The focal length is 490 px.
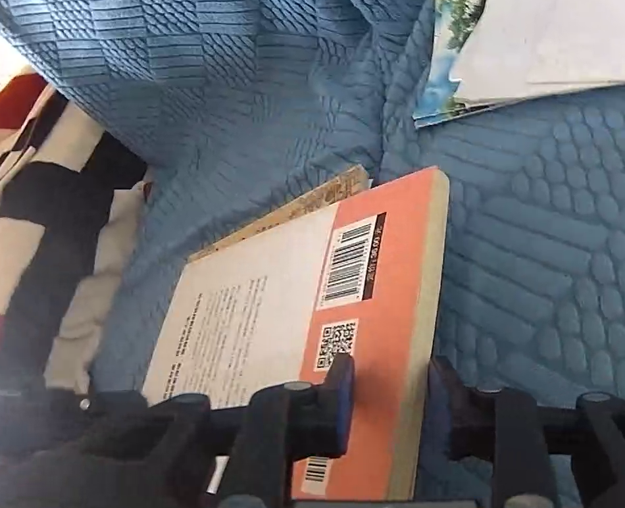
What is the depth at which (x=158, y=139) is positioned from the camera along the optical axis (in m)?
0.555

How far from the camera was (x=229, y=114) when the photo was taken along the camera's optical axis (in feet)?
1.628

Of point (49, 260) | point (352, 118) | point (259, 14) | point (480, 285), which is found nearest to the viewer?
point (480, 285)

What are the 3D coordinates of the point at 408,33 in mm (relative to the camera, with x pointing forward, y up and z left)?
(337, 166, -68)

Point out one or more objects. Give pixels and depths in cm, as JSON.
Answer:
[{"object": "striped cloth", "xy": [11, 212], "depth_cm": 50.6}]

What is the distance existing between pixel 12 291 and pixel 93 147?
0.210 metres

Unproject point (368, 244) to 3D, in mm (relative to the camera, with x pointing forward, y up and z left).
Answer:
(182, 4, -21)

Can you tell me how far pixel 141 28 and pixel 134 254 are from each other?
24.5cm

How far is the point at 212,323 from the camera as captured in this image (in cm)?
25.4

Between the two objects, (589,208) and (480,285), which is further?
(480,285)

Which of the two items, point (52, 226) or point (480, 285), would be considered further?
point (52, 226)

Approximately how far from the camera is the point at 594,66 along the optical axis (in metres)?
0.188

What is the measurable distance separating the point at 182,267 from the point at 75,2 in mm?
302

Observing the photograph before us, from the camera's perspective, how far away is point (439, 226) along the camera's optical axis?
0.169 meters

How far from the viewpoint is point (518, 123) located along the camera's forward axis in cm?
22.2

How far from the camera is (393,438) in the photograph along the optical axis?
0.427 ft

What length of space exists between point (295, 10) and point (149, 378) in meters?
0.310

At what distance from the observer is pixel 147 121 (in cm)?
54.0
